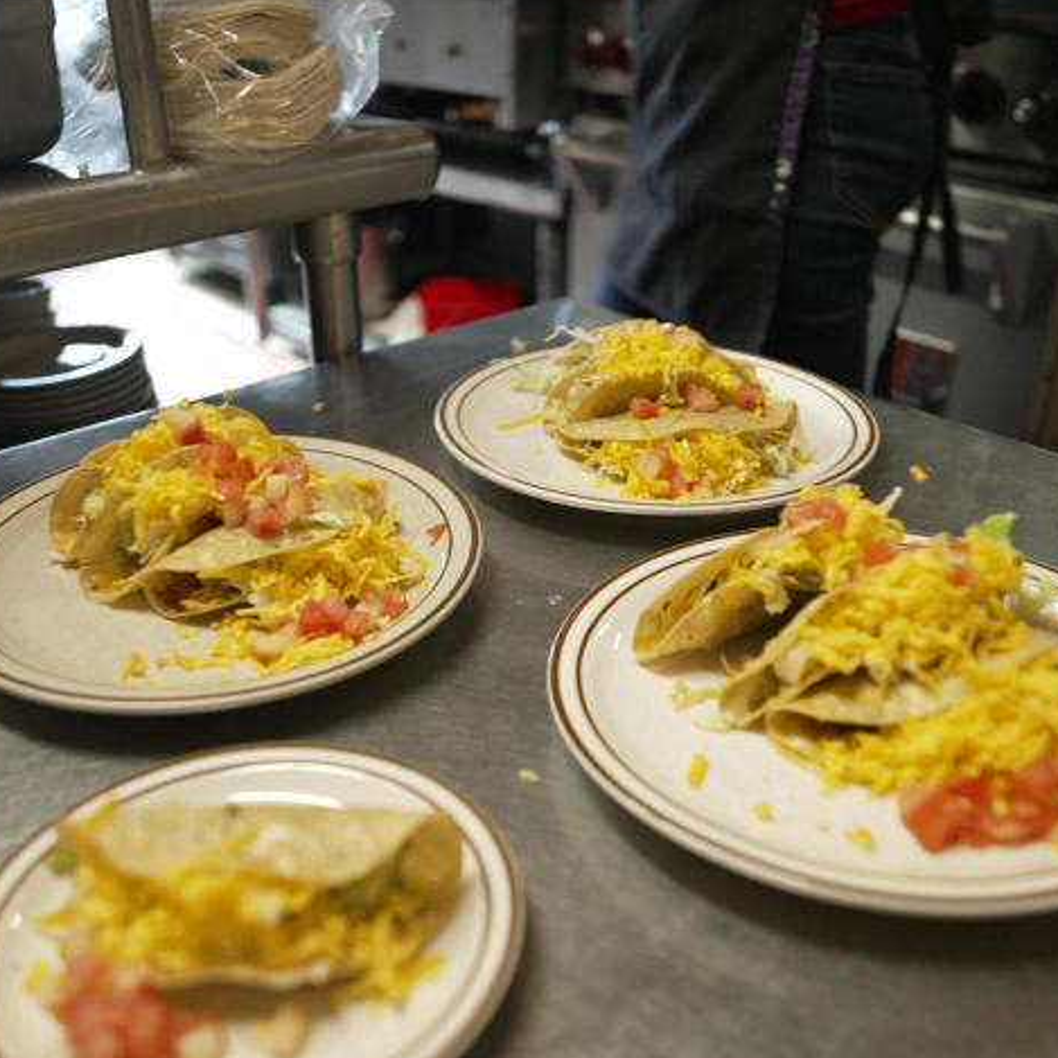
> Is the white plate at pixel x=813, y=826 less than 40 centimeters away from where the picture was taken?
nope
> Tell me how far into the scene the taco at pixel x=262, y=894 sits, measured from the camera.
43.6 centimeters
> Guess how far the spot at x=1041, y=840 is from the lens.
49.9 centimeters
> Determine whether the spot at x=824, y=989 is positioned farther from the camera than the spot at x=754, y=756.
nope
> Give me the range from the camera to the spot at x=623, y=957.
48.7 centimeters
